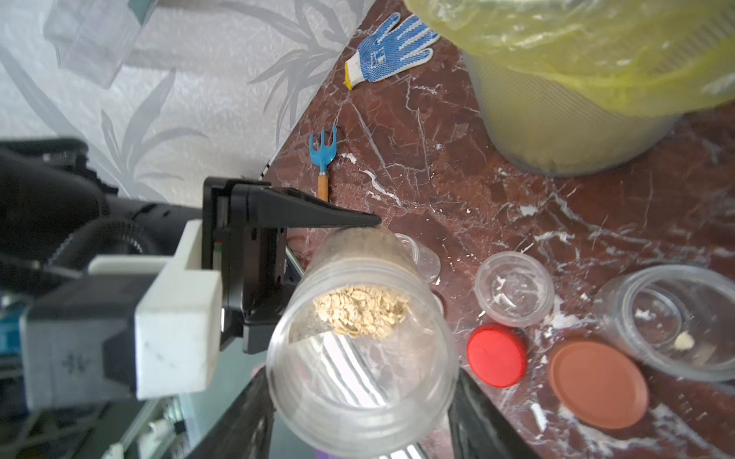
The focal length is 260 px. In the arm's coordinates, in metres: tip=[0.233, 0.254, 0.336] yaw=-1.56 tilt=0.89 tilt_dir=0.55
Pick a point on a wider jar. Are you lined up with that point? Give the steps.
Wider jar: at (363, 393)
Going straight down, the gripper lands at: (483, 329)
Gap right in the image ≈ -0.005 m
Gap up in the image ≈ -0.008 m
Image right, in the arm's axes = (cos(yaw), sin(yaw)) = (cos(-1.56), sin(-1.56)) = (0.011, -1.000)
Image up, in the arm's axes = (-sin(yaw), cos(yaw)) = (1.000, 0.011)
Move = gap right × image right + gap up × image up = -0.005 × (0.011, -1.000) + (-0.008) × (1.000, 0.011) = (-0.008, 0.005) m
Goal = tip + move = (0.233, 0.254) + (-0.008, 0.005) = (0.225, 0.259) m
Length of the move = √((-0.008)² + 0.005²) = 0.009 m
Lined up (within 0.02 m)? 0.009 < 0.02, so yes
